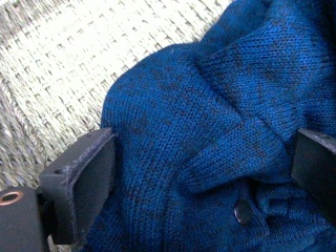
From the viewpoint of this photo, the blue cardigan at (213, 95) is 8.8 centimetres away.
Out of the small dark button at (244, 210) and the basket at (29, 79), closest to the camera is the small dark button.
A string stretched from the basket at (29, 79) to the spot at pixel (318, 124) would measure 21.2 centimetres.
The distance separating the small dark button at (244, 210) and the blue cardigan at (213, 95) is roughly 5.2 centimetres.
